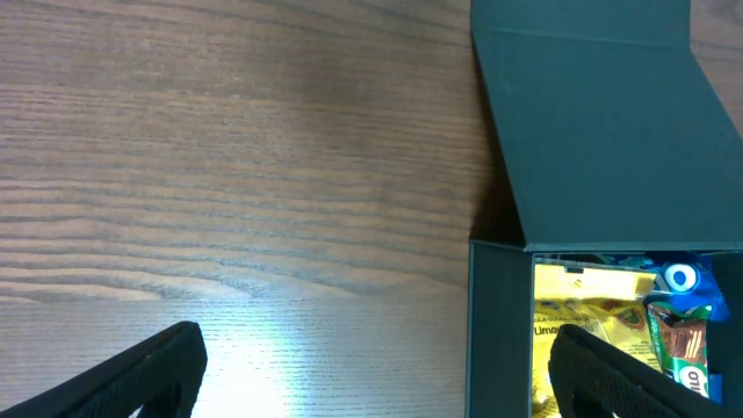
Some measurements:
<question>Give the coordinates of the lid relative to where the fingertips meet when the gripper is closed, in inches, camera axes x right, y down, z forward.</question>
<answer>6.8, -3.3, 6.5</answer>
